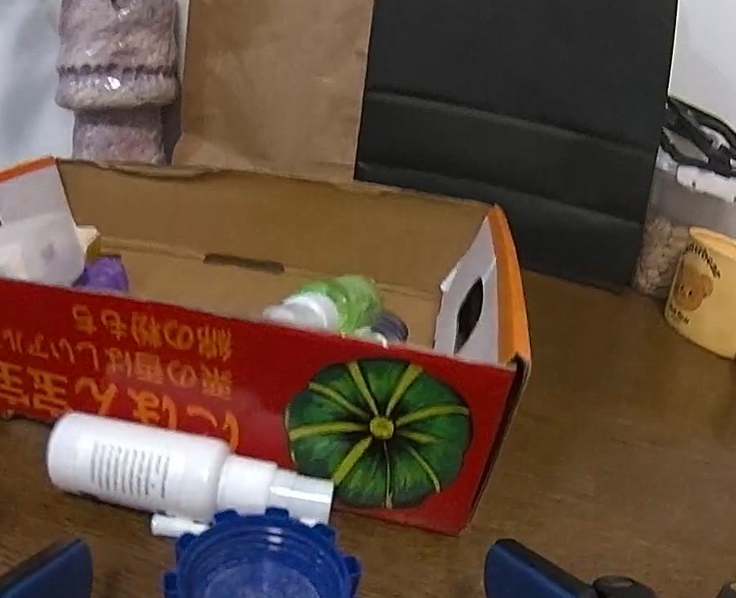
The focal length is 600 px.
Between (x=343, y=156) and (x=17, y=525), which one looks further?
(x=343, y=156)

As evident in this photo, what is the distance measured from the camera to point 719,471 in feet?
0.88

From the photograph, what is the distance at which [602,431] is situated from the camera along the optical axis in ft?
0.94

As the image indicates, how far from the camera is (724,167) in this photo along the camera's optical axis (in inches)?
17.80

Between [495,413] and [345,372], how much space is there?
0.05 m

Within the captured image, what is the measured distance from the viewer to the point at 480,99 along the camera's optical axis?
48.8 cm

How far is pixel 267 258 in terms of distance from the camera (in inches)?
16.55

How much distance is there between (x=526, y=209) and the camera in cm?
50.5

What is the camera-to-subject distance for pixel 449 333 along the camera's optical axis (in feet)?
1.02

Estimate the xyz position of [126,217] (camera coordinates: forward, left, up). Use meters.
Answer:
(0.427, 0.180, 0.066)

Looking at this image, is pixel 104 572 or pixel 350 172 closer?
pixel 104 572

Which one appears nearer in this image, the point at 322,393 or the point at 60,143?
the point at 322,393

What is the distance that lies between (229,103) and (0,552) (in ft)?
1.69

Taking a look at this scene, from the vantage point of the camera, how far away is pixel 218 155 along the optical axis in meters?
0.60

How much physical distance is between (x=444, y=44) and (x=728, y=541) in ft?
1.39

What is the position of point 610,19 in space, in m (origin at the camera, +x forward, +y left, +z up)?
(0.436, -0.205, 0.239)

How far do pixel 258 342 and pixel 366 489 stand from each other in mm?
63

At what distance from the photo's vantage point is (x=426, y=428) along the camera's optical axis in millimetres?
184

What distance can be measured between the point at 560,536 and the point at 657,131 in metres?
0.38

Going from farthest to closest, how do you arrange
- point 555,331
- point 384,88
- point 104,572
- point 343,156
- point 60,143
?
point 60,143 → point 343,156 → point 384,88 → point 555,331 → point 104,572

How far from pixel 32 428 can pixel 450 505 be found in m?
0.17

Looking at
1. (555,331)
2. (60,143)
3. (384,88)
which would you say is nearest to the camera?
(555,331)

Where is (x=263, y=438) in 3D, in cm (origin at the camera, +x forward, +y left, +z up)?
(19.6, 3.5, -4.7)
